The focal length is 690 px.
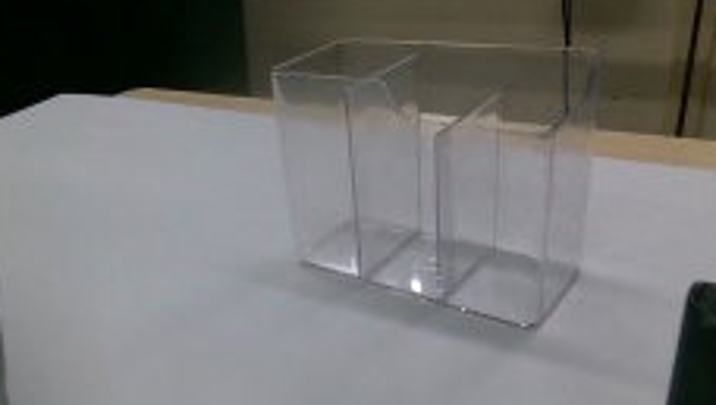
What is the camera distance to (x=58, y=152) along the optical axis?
54.3 cm

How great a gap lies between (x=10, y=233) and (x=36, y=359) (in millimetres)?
152

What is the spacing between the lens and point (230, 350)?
28.7 cm

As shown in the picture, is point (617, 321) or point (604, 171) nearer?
point (617, 321)

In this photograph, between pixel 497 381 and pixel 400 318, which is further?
pixel 400 318

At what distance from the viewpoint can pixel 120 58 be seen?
3.938 feet

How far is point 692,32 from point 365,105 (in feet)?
4.276

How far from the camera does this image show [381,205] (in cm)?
30.4

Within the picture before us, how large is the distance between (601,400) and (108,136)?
0.453 metres

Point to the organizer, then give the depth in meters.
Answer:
(431,180), 0.283 meters

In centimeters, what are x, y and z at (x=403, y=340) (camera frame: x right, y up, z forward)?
(1.8, -5.8, 28.6)

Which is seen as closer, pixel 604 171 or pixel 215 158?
pixel 604 171

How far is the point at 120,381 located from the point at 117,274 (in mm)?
95

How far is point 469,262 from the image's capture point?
11.42 inches

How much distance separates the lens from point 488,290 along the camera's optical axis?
0.291 metres

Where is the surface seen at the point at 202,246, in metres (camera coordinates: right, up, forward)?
(-0.087, -0.025, 0.374)

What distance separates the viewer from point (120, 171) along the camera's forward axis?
19.37 inches

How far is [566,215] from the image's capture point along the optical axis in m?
0.284
